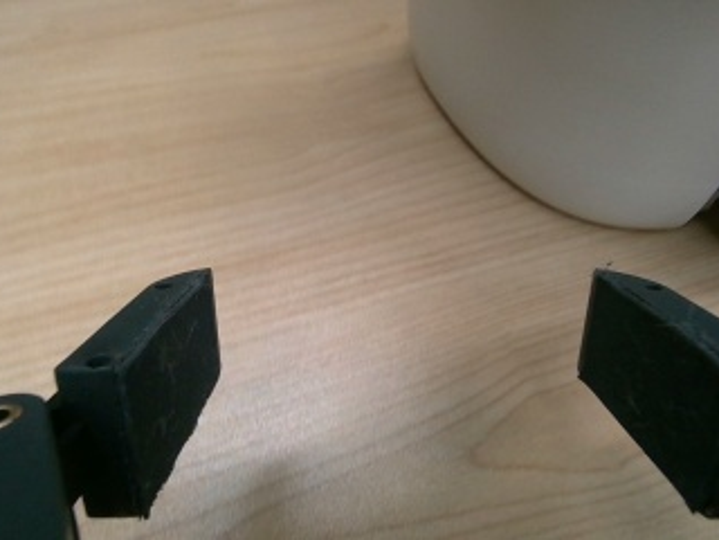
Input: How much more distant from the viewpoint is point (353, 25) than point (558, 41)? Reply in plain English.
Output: Point (353, 25) is farther by 13.1 cm.
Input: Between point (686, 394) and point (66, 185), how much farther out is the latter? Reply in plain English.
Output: My estimate is 11.4 cm.
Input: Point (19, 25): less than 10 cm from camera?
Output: no
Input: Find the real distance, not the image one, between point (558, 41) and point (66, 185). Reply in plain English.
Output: I'd say 17.5 cm.
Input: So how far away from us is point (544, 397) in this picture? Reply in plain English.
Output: 12.6 cm, roughly.
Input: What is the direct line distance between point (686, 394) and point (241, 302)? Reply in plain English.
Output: Somewhere around 11.3 cm.
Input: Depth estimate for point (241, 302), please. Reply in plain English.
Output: Its depth is about 14.7 cm.
